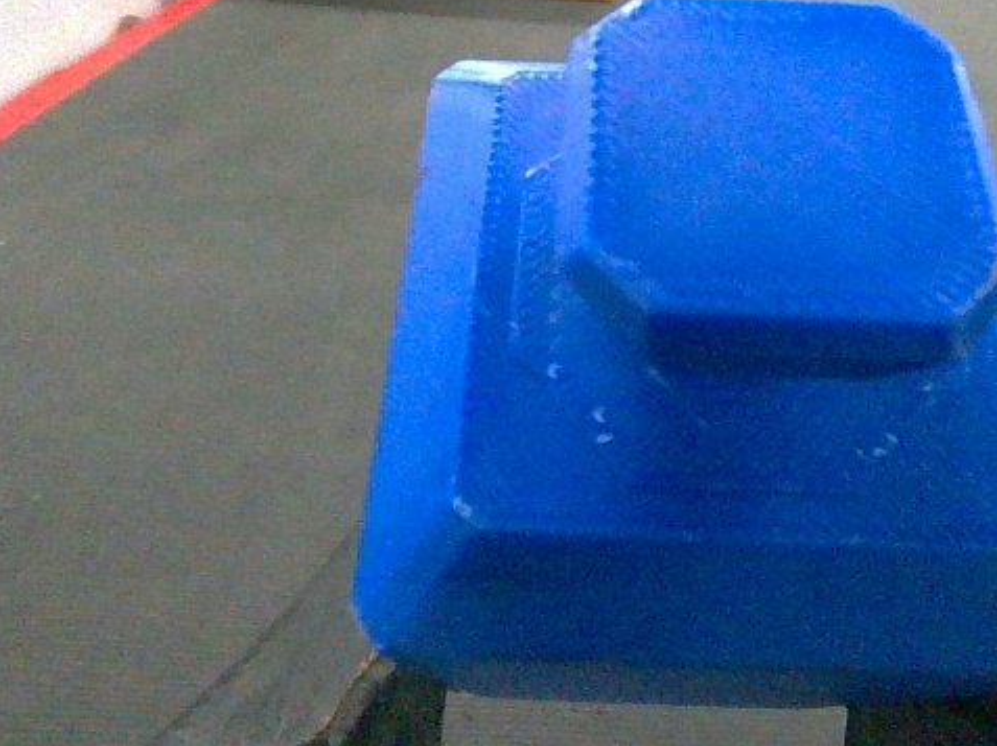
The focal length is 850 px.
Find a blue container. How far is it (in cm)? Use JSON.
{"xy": [655, 404], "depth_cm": 6.1}
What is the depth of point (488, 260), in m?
0.064
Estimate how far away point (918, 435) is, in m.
0.062
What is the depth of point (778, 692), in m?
0.068
